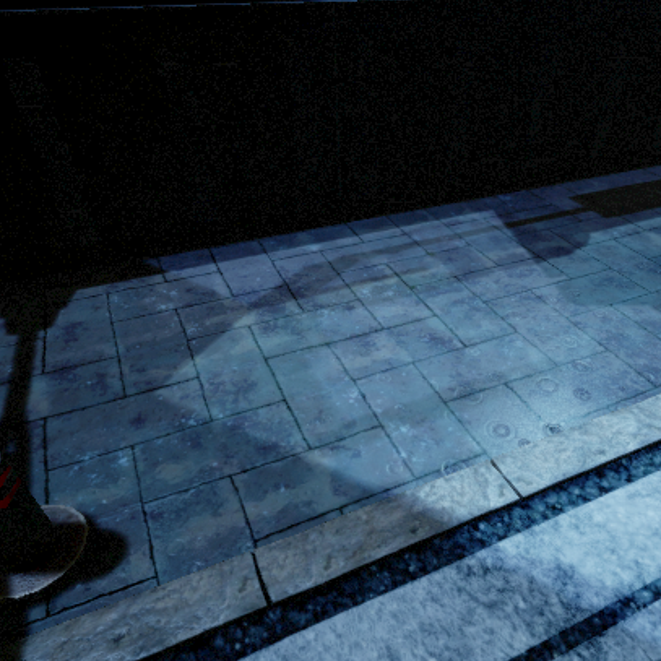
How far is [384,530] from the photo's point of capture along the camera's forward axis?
7.37 ft

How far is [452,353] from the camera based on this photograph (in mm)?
3330

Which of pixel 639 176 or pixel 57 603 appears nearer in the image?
pixel 57 603

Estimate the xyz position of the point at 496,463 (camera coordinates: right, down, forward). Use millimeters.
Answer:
(852, 684, 2525)

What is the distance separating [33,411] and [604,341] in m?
3.54

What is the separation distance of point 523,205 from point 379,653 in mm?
4571

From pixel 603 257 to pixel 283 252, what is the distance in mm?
2712

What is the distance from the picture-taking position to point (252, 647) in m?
1.92

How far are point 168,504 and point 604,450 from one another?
2.22 metres

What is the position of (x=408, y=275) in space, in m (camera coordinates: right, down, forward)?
(0.64, -0.42, 4.18)

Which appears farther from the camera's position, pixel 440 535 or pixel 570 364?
pixel 570 364

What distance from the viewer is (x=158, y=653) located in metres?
1.89

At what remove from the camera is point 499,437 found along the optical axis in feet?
8.85

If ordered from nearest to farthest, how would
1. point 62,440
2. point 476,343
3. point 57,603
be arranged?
1. point 57,603
2. point 62,440
3. point 476,343

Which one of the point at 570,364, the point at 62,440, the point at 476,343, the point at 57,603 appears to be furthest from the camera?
the point at 476,343

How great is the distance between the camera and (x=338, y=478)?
2.54m

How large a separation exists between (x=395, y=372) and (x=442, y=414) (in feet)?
1.49

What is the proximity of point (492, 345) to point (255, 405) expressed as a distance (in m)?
1.59

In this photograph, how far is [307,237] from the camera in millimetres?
4785

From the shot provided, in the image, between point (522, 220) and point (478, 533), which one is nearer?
point (478, 533)

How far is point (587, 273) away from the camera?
13.5ft

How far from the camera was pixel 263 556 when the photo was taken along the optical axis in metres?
2.18

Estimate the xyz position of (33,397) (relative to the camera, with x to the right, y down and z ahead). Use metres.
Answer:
(-1.70, 0.41, 3.18)
